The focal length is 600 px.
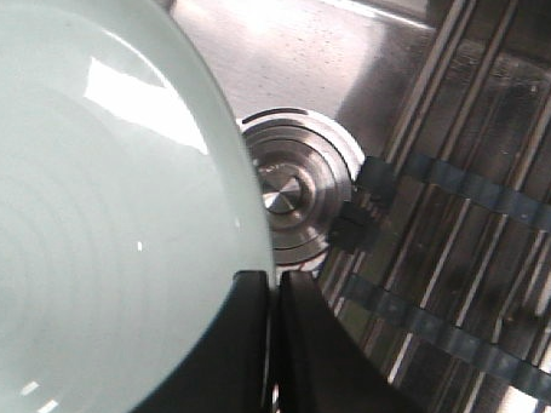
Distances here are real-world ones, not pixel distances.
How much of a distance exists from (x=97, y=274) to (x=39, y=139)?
0.040 m

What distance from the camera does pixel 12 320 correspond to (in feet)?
0.555

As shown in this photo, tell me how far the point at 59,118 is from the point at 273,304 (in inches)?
3.61

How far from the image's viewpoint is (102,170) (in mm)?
159

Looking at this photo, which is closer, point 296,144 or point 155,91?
point 155,91

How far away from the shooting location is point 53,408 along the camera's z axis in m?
0.165

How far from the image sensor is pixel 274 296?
4.15 inches

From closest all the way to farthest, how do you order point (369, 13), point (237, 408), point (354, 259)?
point (237, 408) < point (354, 259) < point (369, 13)

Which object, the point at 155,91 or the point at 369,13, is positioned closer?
the point at 155,91

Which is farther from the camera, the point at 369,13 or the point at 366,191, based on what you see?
the point at 369,13

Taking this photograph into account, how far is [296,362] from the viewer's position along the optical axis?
0.086 meters

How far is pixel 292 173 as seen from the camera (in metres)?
0.459

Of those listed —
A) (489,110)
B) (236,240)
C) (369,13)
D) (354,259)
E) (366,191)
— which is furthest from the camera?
(369,13)

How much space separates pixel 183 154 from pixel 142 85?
2.1cm

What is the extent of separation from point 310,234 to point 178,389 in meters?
0.368

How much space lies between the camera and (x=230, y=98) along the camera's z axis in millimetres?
486

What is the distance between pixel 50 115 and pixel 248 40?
13.68 inches

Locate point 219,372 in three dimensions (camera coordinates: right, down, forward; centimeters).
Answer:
(-0.7, 2.2, 8.1)

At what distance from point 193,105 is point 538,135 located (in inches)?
8.36

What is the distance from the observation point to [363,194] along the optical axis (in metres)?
0.243

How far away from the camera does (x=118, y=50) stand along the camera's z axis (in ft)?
0.510

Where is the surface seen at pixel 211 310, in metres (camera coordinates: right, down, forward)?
(-0.016, 0.026, 0.151)

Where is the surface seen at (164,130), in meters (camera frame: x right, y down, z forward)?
(-0.029, -0.020, 0.153)
